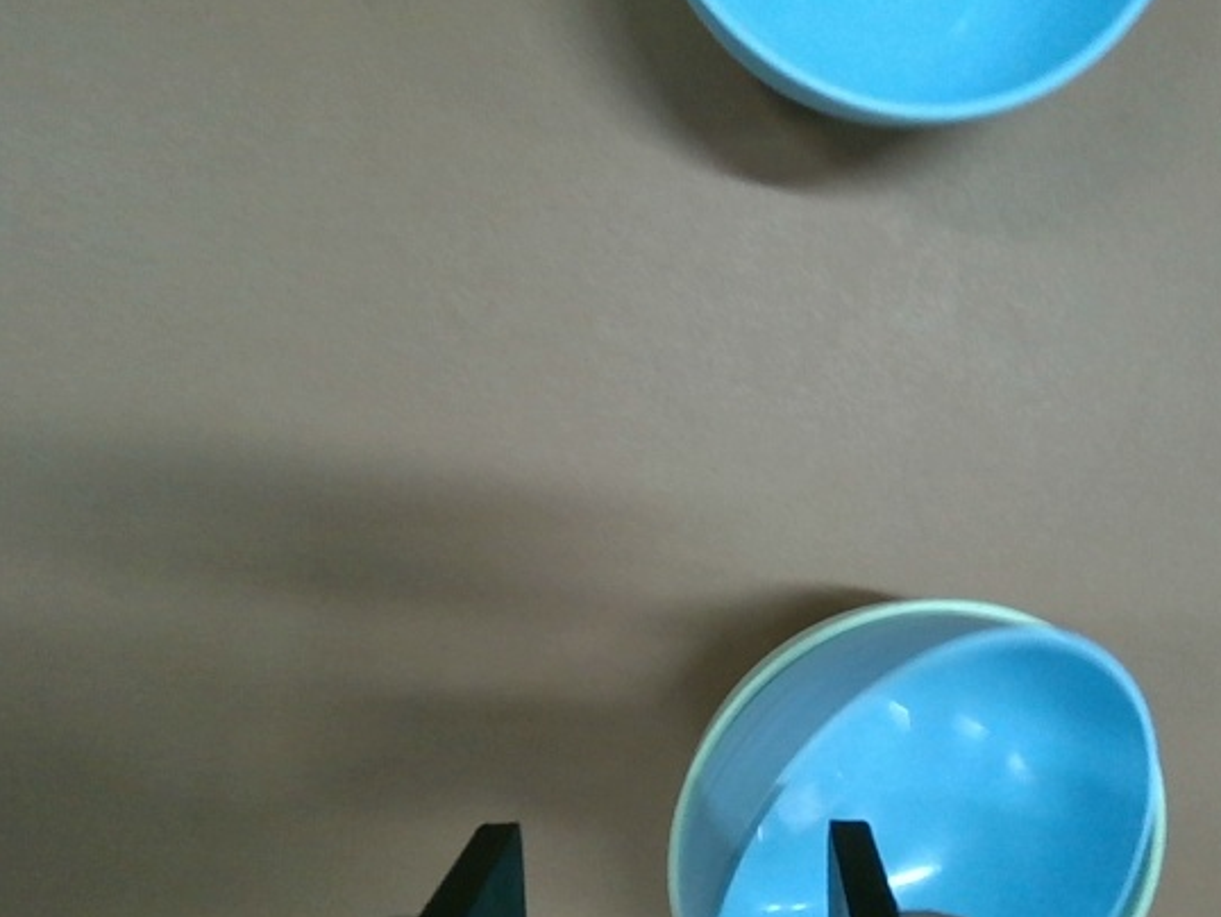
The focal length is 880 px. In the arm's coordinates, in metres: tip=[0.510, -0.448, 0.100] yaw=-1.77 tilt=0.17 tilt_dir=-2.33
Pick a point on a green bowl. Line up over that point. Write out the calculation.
Green bowl: at (720, 777)
Where the gripper would land: (647, 676)
Gap right in the image ≈ 0.014 m
Gap up in the image ≈ -0.003 m
Image right, in the arm's axes = (cos(yaw), sin(yaw)) = (cos(-1.77), sin(-1.77)) = (-0.198, -0.980)
Image up, in the arm's axes = (-sin(yaw), cos(yaw)) = (0.980, -0.198)
Move = gap right × image right + gap up × image up = 0.014 × (-0.198, -0.980) + (-0.003) × (0.980, -0.198) = (-0.006, -0.013) m
Target = tip + move = (0.510, -0.448) + (-0.006, -0.013) = (0.504, -0.461) m
Length of the move = √((-0.006)² + (-0.013)²) = 0.014 m
Lined up already (within 0.02 m)? 0.014 < 0.02, so yes
